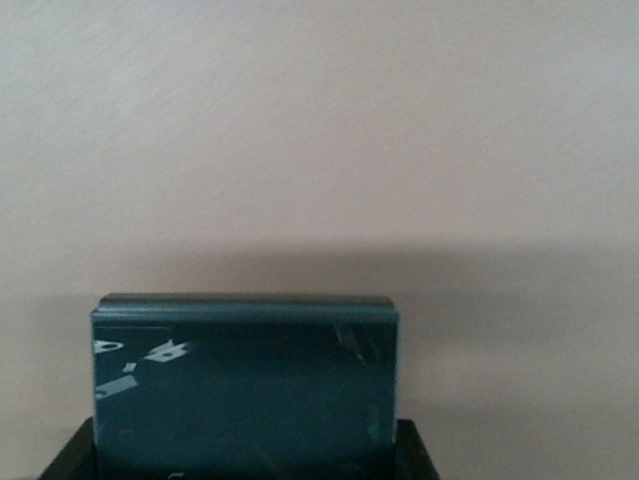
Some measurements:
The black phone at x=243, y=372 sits 13.0 centimeters from the camera.
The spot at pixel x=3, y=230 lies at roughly 16.0 centimeters from the camera.
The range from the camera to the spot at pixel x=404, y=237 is 17.2 centimeters.
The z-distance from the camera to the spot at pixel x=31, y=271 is 16.2 centimeters.
